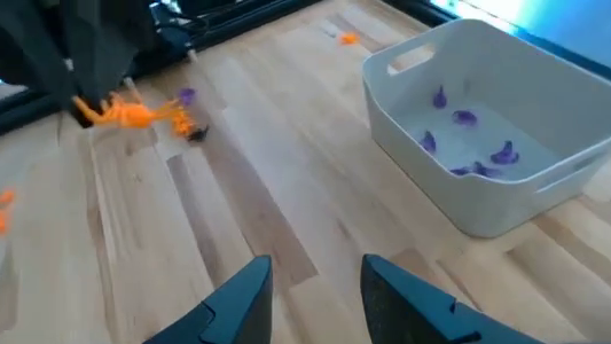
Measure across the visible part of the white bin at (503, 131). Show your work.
True size ≈ 20.4 cm
Edges: (422, 33), (580, 191)
Size in pixels = √((580 - 422)² + (191 - 33)²) = 223 px
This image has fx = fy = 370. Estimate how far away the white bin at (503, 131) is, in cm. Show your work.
Depth = focal length · true size / size in pixels = 370 · 20.4 / 223 = 33.8 cm
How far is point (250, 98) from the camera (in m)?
0.497
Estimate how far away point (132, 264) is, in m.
0.364
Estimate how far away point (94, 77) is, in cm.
13.4
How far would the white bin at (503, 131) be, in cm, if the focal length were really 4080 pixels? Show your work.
Depth = focal length · true size / size in pixels = 4080 · 20.4 / 223 = 373.2 cm
